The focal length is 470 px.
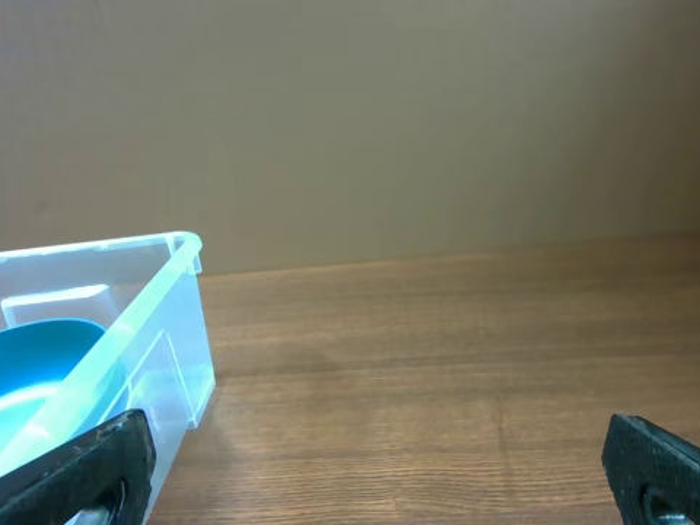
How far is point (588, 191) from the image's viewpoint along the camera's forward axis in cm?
58.5

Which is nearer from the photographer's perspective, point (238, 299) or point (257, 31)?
point (257, 31)

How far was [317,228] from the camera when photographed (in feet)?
2.07

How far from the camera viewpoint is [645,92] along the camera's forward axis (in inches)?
20.82

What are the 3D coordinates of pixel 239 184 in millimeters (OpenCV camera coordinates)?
(-138, -99, 613)

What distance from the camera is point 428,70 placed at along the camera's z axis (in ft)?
1.76

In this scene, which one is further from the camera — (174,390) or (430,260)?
(430,260)

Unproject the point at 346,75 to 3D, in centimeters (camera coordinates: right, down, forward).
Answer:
(-0.3, -21.6, 54.6)

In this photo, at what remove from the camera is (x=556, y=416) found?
13.41 inches

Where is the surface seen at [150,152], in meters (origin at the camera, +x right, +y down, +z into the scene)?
(-0.243, -0.136, 0.603)

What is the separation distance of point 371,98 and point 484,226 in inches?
8.66

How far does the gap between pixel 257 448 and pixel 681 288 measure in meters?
0.45

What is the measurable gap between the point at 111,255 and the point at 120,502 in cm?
37.3

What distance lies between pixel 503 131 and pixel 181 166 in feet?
1.31

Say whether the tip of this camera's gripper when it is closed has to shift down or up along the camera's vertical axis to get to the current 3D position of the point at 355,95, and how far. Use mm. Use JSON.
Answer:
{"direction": "up", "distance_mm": 230}

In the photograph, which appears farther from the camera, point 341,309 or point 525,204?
point 525,204

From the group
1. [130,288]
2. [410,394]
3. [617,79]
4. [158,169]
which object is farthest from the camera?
[158,169]

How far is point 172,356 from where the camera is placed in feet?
1.17

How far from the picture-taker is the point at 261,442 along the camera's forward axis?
0.36m

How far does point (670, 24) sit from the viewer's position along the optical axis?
0.50 metres

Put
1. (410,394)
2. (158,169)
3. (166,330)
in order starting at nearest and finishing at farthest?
(166,330), (410,394), (158,169)

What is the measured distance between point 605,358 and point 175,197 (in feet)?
1.74

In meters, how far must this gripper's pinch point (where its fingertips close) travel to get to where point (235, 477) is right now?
0.28

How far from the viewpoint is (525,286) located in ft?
1.70

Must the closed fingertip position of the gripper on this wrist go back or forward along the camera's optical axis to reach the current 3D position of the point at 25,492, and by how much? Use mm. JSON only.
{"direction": "back", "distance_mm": 29}

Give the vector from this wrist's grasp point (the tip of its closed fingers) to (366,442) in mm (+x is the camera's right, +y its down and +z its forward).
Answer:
(5, 98, 254)

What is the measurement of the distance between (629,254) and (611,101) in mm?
186
